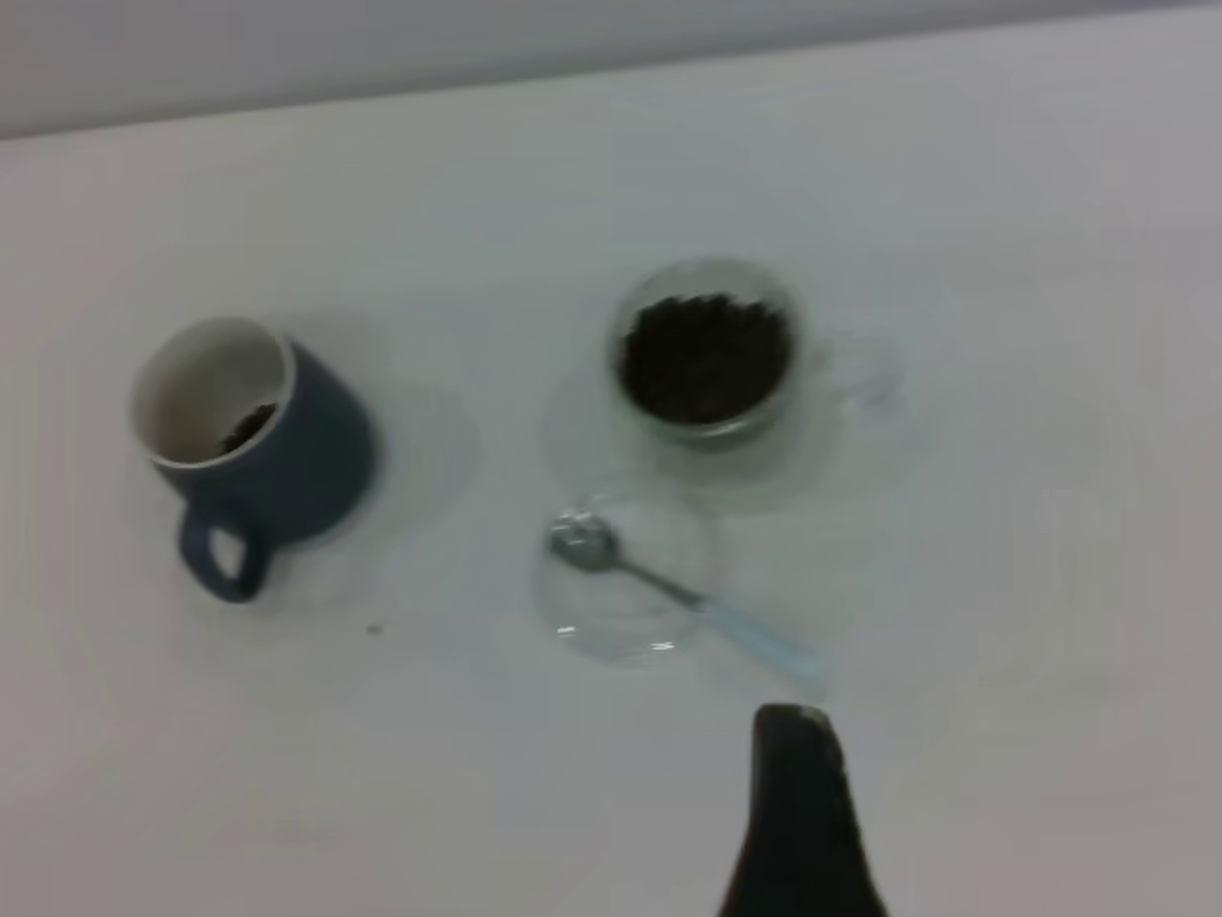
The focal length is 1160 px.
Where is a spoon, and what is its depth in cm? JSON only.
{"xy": [583, 539], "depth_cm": 53.5}
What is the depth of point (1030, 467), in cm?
51.1
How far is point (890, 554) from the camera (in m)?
0.506
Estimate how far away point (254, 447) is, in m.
0.491
